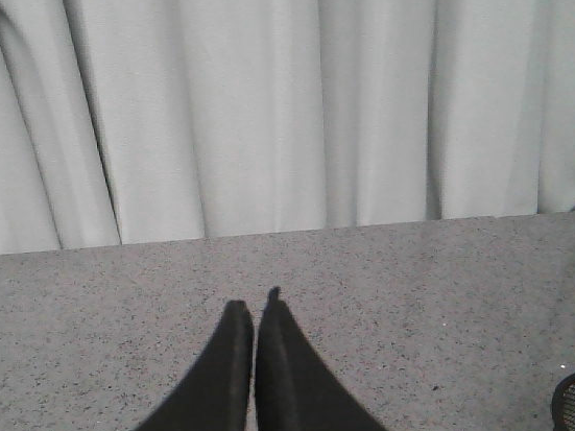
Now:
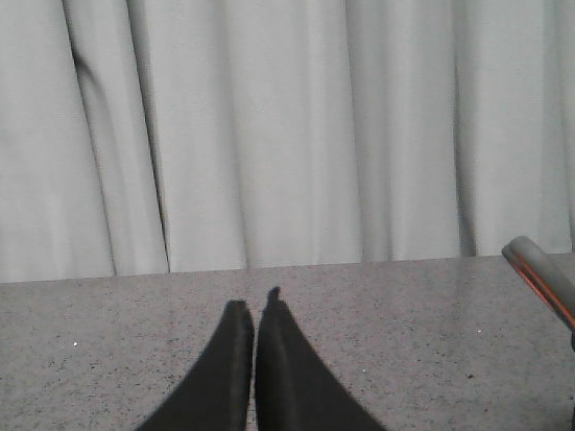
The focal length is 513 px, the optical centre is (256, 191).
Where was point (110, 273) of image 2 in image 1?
[54, 246]
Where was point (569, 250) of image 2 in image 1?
[534, 212]
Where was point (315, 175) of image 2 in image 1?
[278, 141]
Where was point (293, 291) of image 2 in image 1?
[254, 270]
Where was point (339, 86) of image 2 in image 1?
[307, 41]
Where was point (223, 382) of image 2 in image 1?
on the gripper
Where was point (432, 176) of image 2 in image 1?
[403, 139]
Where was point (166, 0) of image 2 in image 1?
out of view
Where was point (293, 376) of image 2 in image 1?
on the gripper
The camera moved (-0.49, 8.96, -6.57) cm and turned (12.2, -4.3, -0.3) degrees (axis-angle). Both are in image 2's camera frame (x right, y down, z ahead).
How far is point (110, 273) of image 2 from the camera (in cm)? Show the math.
Match in image 1: (54, 246)
Lens distortion: small
Without the rotation = (54, 246) rotated by (-12.2, 4.3, 0.3) degrees = (89, 357)
Shift in y = 357 - 273 = 84 px
Pixels from centre = 357 - 191 = 166 px
Depth = (focal length * move down - pixels from centre * move ahead) / shift = (513 * 8.96 - 166 * (-6.57)) / 84 = (4596.48 - (-1090.62)) / 84 = 5687.1 / 84 = 67.7 cm
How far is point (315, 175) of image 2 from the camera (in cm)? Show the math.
Match in image 1: (278, 141)
Lens distortion: small
Without the rotation = (278, 141) rotated by (-12.2, 4.3, 0.3) degrees = (317, 251)
Shift in y = 251 - 175 = 76 px
Pixels from centre = 251 - 191 = 60 px
Depth = (focal length * move down - pixels from centre * move ahead) / shift = (513 * 8.96 - 60 * (-6.57)) / 76 = (4596.48 - (-394.2)) / 76 = 4990.68 / 76 = 65.7 cm
